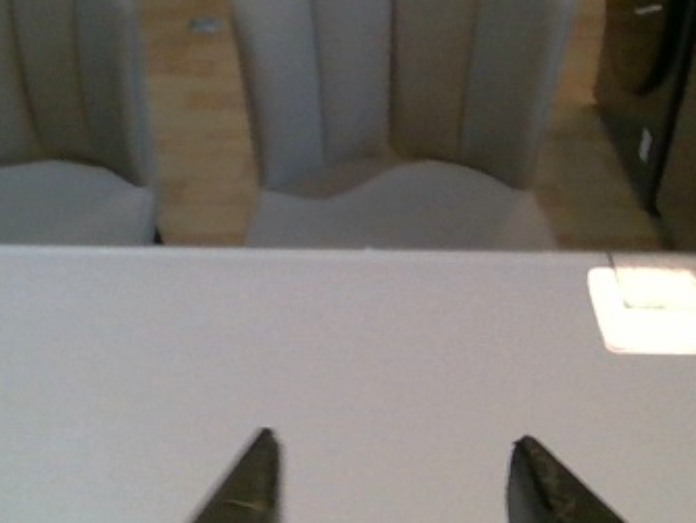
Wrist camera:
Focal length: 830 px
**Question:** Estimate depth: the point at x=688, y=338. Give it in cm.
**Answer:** Approximately 65.7 cm.

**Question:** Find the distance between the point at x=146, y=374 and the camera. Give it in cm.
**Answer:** Roughly 63.3 cm from the viewpoint.

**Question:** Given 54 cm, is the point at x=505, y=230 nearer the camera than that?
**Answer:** nope

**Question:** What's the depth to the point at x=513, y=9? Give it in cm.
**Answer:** Looks like 112.9 cm.

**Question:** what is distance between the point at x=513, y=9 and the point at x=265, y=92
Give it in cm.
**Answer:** My estimate is 36.1 cm.

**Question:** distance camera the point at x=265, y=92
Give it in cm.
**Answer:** About 119.6 cm.

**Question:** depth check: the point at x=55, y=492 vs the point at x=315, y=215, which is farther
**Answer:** I'd go with the point at x=315, y=215.

